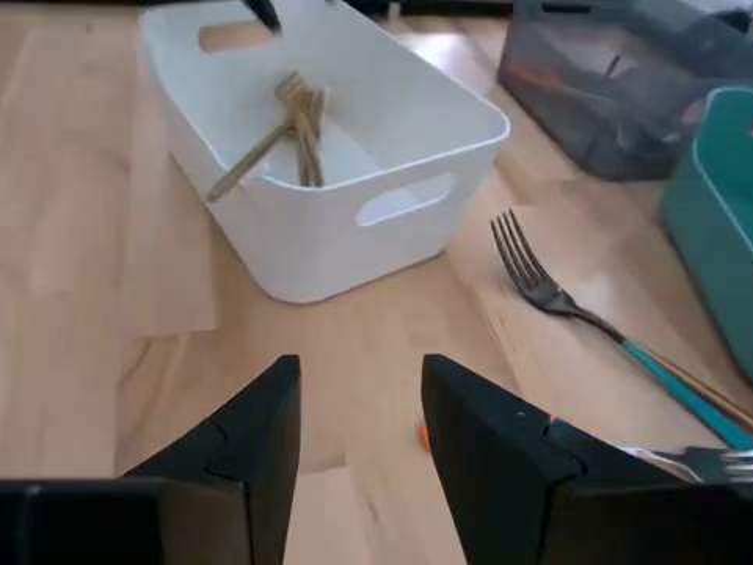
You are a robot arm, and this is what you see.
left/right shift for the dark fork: right: 11.5cm
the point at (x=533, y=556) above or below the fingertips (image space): below
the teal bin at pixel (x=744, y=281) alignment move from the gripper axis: right: 21.1cm and down: 3.5cm
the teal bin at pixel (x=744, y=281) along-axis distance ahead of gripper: 15.3cm
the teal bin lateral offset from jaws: right: 21.1cm
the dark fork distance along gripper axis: 17.2cm
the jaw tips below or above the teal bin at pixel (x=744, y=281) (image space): below
